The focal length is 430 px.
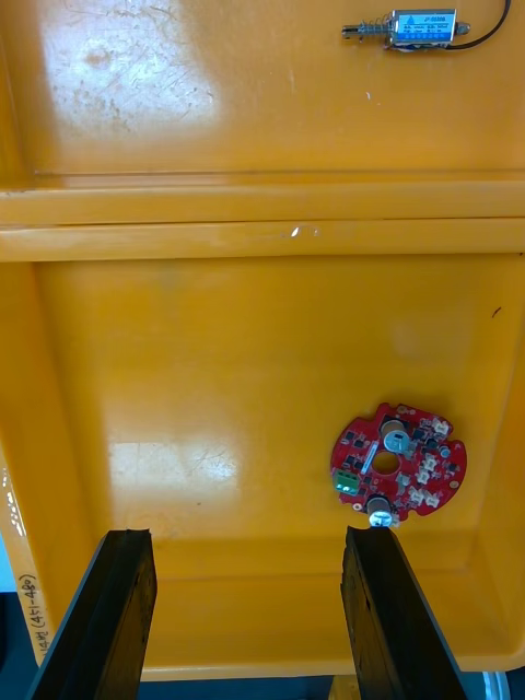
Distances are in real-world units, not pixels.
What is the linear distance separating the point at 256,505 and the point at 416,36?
304mm

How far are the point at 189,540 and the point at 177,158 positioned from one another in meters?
0.276

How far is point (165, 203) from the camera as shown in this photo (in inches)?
7.17

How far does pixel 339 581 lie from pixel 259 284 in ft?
0.811

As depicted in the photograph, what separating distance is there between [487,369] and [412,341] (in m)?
0.057

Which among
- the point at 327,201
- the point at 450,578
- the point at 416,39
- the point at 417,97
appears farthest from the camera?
the point at 450,578

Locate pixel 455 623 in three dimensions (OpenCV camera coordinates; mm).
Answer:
(151, 211, 315)

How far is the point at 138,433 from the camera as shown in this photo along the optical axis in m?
0.297

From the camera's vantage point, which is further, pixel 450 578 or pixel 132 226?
pixel 450 578

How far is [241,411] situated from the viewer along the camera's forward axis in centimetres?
29.2

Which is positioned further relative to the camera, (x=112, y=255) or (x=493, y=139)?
(x=493, y=139)

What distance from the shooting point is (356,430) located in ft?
0.964

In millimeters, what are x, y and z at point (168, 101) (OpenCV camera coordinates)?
(-44, -125, 225)

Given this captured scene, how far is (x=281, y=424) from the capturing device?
0.296 m

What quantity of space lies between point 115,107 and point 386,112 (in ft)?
0.473

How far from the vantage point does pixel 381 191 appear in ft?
0.594

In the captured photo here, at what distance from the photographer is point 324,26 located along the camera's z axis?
21.3 centimetres

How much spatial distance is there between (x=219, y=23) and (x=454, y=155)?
142mm

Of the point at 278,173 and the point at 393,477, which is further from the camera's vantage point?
the point at 393,477

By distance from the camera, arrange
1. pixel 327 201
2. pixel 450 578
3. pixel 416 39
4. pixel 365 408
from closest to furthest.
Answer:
1. pixel 327 201
2. pixel 416 39
3. pixel 365 408
4. pixel 450 578

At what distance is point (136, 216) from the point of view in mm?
184

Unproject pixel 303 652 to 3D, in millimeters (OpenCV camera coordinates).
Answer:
(36, 217, 295)

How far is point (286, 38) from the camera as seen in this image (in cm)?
21.5
